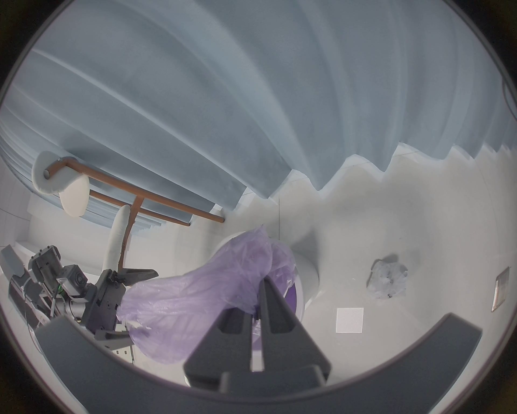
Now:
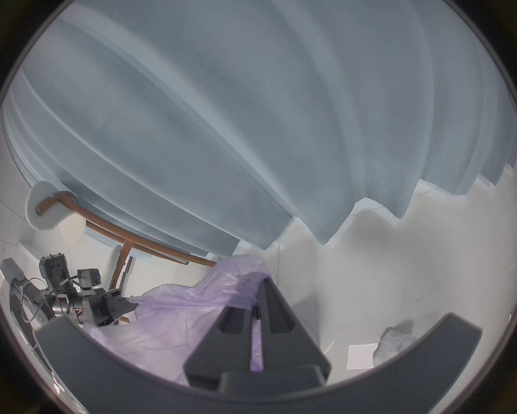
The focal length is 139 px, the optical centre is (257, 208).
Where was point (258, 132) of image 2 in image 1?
[280, 87]
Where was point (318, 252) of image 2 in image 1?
[314, 198]
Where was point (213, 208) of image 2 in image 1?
[228, 154]
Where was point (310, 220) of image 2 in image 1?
[310, 161]
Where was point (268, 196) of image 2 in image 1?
[273, 148]
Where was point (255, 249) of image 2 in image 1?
[258, 200]
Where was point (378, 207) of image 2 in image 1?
[365, 163]
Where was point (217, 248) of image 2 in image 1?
[223, 199]
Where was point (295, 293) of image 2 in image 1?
[295, 233]
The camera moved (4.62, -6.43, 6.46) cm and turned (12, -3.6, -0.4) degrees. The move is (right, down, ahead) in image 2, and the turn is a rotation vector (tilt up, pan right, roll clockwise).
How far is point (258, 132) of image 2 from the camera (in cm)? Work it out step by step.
Same point in image 1: (280, 87)
Lens distortion: too large to triangulate
Depth ≈ 13.2 cm
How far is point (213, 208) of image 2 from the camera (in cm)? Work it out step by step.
Same point in image 1: (228, 154)
Lens distortion: small
Without the rotation = (228, 154) rotated by (-12, 3.6, 0.4) degrees = (239, 186)
Shift in x = 239 - 213 = 26 px
Pixels from centre = 239 - 257 = -18 px
Depth = (focal length * move right - pixels from centre * move ahead) / shift = (139 * 4.62 - (-18) * 6.46) / 26 = (642.18 - (-116.28)) / 26 = 758.46 / 26 = 29.2 cm
